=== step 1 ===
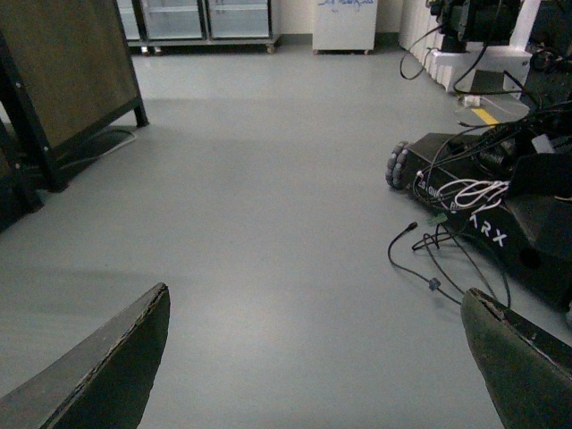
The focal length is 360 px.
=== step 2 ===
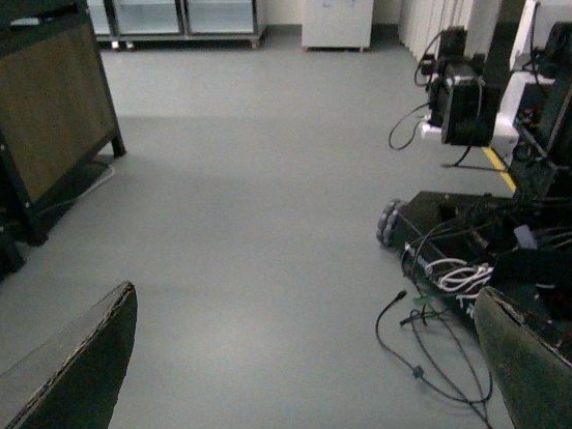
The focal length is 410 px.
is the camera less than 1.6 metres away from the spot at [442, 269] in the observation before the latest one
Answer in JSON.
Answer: {"estimate": true}
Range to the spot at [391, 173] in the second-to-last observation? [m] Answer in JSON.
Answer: {"estimate_m": 1.101}
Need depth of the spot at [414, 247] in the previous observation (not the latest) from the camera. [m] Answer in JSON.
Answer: {"estimate_m": 0.905}
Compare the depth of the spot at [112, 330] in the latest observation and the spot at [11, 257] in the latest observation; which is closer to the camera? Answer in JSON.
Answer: {"estimate": "spot at [112, 330] in the latest observation"}
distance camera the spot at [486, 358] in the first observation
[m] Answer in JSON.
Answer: {"estimate_m": 0.089}
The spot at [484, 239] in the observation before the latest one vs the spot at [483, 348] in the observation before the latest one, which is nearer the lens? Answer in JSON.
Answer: {"estimate": "spot at [483, 348] in the observation before the latest one"}
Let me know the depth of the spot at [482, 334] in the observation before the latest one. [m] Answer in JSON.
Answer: {"estimate_m": 0.090}
